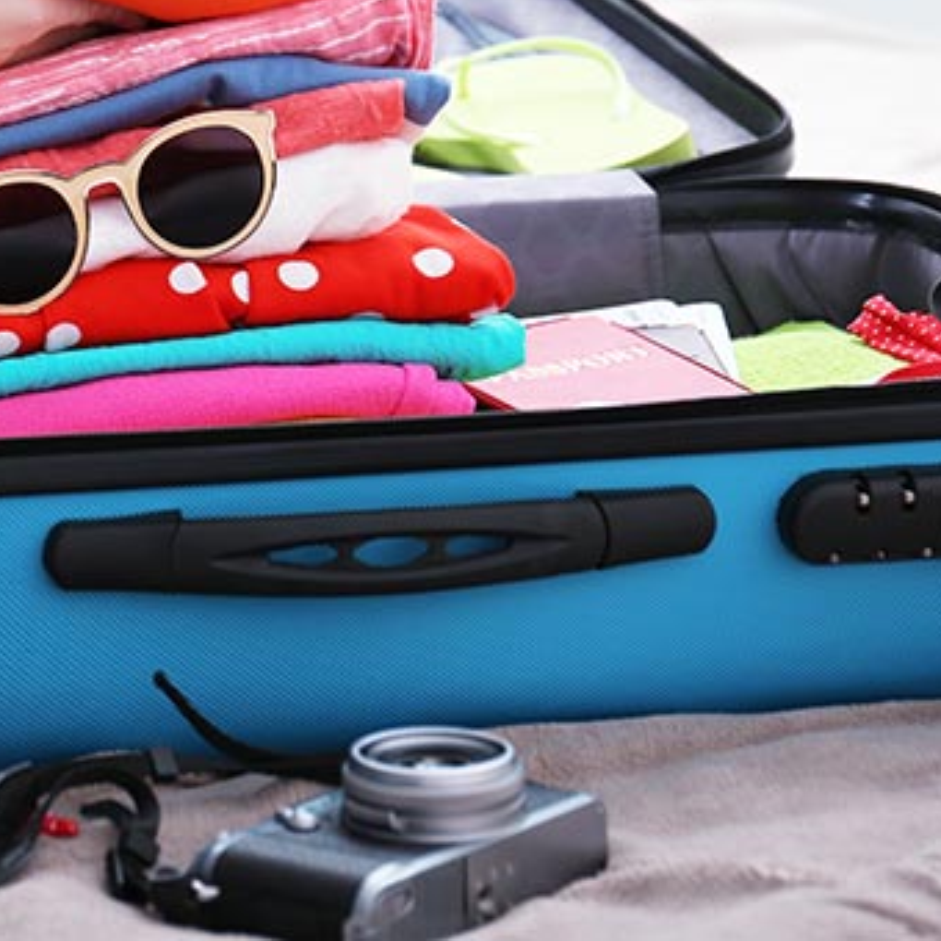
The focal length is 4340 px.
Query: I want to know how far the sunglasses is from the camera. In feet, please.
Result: 5.3
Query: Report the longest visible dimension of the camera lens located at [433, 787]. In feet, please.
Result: 0.2
